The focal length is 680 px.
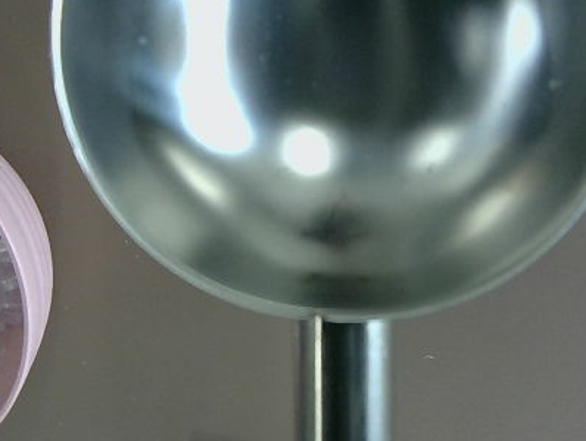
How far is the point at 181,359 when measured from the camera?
42.1 cm

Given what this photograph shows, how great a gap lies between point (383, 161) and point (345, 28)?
2.6cm

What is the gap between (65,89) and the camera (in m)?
0.12

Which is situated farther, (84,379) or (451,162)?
(84,379)

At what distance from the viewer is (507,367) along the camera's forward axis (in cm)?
40.2

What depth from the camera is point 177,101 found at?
12.3 cm

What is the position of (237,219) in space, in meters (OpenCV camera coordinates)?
(-0.010, 0.000, 0.122)

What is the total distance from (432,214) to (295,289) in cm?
3.0

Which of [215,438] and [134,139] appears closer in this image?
[134,139]

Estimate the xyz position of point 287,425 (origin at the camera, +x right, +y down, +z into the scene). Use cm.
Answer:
(-0.3, 12.7, 42.9)

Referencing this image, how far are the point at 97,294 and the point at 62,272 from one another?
25 mm

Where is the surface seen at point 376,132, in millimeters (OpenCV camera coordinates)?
(15, -16, 125)

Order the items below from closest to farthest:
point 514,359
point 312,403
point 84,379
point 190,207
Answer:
point 312,403
point 190,207
point 514,359
point 84,379

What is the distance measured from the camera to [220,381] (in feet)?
1.39

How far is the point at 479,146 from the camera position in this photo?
0.12 meters

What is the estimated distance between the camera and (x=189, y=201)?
0.397ft

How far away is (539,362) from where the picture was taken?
399 millimetres

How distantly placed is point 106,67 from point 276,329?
0.30m

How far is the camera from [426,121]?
0.12 metres

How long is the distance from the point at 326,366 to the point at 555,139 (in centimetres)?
6.2

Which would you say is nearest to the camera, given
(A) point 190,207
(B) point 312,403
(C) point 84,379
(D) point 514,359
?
(B) point 312,403

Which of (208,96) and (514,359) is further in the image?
(514,359)

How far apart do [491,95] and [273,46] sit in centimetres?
4.1
